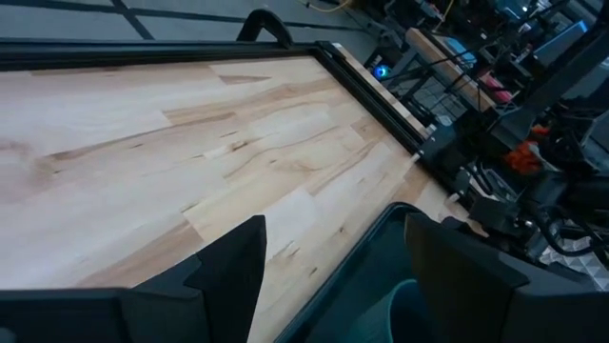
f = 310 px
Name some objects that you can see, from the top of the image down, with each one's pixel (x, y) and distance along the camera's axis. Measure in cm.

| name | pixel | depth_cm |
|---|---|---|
| dark green plastic bin | [380, 261] | 37.1 |
| teal cup | [402, 315] | 23.2 |

